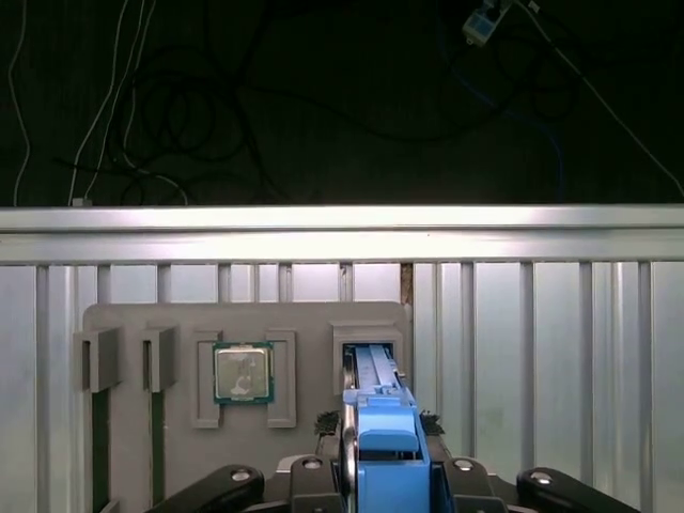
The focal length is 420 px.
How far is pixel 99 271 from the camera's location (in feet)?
0.907

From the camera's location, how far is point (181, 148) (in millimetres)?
1114

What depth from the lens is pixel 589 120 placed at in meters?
1.108

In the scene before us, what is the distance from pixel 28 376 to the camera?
0.274 metres

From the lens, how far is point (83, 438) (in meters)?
0.274

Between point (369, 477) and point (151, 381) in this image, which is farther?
point (151, 381)

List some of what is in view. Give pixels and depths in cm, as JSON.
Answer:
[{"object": "processor chip", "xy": [243, 374], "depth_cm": 25.7}, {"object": "disk", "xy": [374, 370], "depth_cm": 18.8}, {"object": "grey fixture plate", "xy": [311, 322], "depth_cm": 26.9}]

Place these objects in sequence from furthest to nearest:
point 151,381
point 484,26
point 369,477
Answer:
point 484,26
point 151,381
point 369,477

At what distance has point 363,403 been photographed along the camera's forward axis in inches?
5.70

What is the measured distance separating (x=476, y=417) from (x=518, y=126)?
1.020 meters

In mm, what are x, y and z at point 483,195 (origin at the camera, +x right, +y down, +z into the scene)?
(374, -175, 1111)

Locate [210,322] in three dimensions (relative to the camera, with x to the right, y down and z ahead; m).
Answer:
(-0.083, 0.038, 0.267)

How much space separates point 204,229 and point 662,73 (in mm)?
1342

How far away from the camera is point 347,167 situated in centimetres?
110.6

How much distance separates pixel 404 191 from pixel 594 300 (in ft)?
2.799

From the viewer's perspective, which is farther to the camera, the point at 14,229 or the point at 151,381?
the point at 14,229

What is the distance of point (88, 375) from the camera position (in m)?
0.249

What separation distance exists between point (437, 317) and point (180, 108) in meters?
1.064
